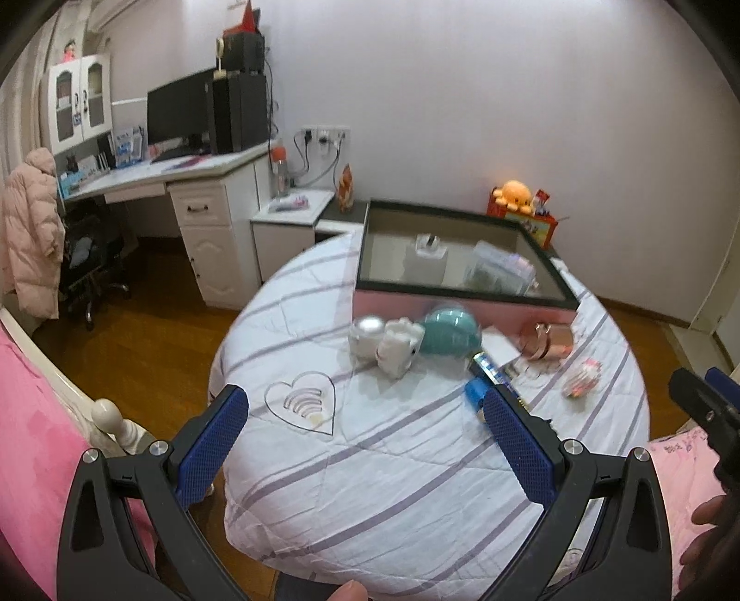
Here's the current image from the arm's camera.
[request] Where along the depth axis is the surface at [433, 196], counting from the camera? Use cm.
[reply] 133.7 cm
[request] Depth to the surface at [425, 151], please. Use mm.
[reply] 1196 mm
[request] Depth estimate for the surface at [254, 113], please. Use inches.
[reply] 39.5 in
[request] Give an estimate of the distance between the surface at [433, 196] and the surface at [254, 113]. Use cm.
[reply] 95.8 cm
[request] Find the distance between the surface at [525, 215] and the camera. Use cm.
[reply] 109.9 cm
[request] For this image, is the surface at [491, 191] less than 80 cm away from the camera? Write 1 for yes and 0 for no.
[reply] 0
